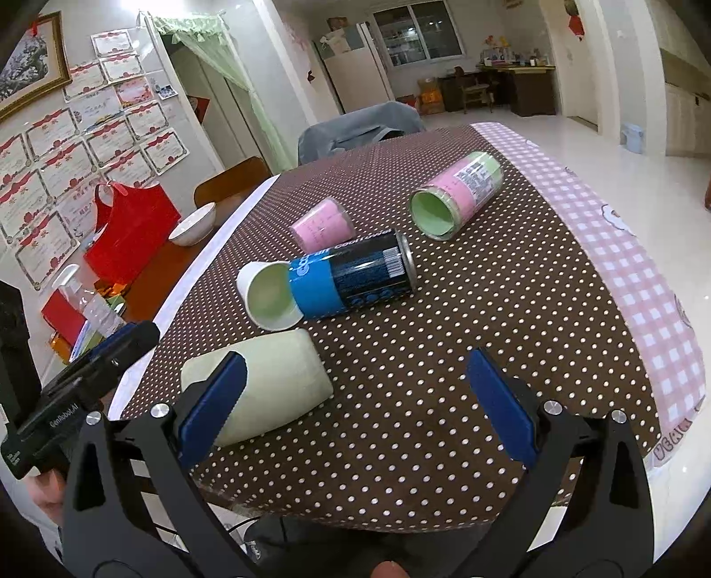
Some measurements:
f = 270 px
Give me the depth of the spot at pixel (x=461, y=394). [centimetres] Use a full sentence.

The spot at pixel (x=461, y=394) sits 17.7 centimeters from the camera.

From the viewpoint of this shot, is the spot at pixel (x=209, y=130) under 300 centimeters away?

yes

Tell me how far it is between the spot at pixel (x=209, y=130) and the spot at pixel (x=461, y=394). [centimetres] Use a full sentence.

The spot at pixel (x=209, y=130) and the spot at pixel (x=461, y=394) are 265.5 centimeters apart.

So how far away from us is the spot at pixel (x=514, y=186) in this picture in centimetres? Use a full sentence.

The spot at pixel (x=514, y=186) appears at a camera distance of 34.2 centimeters.

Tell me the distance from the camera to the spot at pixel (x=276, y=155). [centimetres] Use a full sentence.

The distance from the camera to the spot at pixel (x=276, y=155) is 225.7 centimeters.

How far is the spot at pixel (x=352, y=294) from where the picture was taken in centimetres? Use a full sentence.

The distance from the camera to the spot at pixel (x=352, y=294) is 24.3 centimeters.

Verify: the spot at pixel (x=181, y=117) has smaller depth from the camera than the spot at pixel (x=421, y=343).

no

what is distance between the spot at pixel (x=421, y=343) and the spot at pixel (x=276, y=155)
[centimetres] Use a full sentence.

The real-world distance between the spot at pixel (x=421, y=343) and the spot at pixel (x=276, y=155) is approximately 246.1 centimeters.

